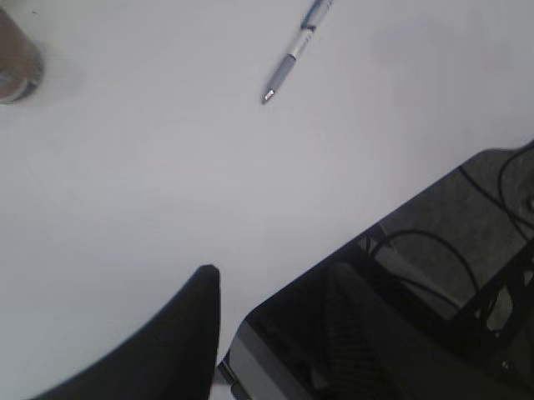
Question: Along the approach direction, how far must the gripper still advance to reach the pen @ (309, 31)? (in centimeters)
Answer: That'd be 34.0 centimeters.

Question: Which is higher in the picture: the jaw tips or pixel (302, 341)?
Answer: In the picture, the jaw tips appear higher than pixel (302, 341).

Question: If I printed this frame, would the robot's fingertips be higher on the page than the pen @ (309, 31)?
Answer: No.

